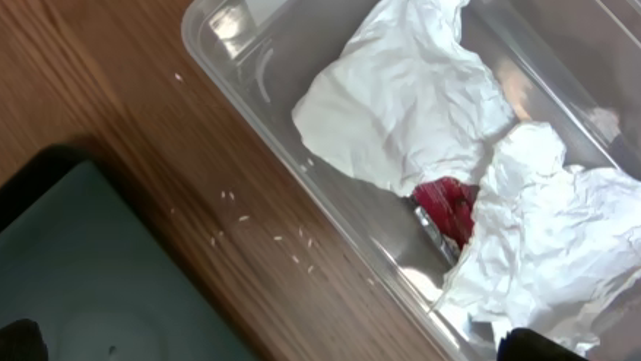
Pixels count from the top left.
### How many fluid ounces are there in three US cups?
24 US fluid ounces

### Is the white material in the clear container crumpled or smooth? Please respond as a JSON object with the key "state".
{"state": "crumpled"}

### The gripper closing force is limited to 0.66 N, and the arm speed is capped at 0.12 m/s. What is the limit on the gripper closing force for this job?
The gripper closing force is limited to 0.66 N.

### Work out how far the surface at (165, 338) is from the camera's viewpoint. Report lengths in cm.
34.1 centimeters

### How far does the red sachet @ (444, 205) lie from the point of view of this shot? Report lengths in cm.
31.8 centimeters

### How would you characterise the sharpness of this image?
The image is somewhat soft and lacks fine detail.

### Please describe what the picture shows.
A clear plastic container holding crumpled white paper or tissue and a red and silver item rests on a brown wood-grain surface, with small white grains scattered nearby and a dark green object at the lower left.

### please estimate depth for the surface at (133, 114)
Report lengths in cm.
34.5 centimeters

